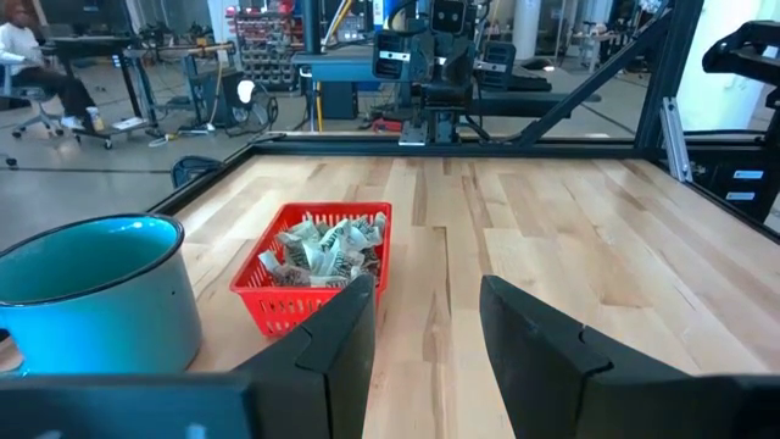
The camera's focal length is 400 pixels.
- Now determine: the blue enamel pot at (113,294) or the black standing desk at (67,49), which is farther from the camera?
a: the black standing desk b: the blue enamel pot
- a
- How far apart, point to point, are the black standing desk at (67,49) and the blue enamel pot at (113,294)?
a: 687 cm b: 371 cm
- b
